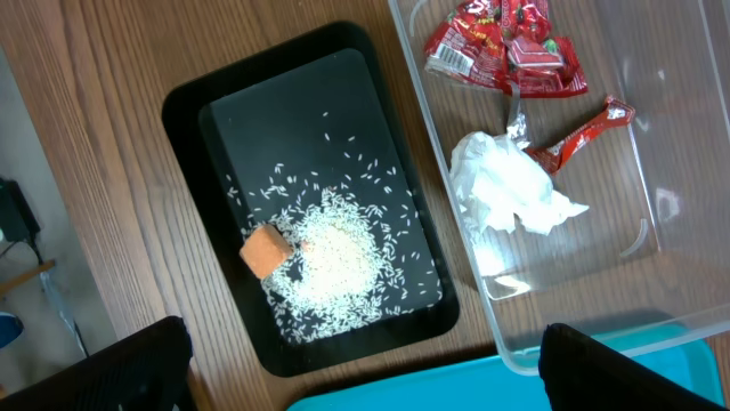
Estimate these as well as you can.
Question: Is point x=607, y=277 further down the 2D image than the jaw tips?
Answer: No

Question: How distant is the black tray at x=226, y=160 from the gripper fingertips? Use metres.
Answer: 0.29 metres

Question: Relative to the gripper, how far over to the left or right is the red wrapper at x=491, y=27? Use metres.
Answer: Right 0.10 metres

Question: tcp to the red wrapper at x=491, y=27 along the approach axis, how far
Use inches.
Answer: 10 inches

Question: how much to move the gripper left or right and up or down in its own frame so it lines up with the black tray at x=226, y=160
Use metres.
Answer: Left 0.13 metres / down 0.04 metres

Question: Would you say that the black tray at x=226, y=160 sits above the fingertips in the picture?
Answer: Yes

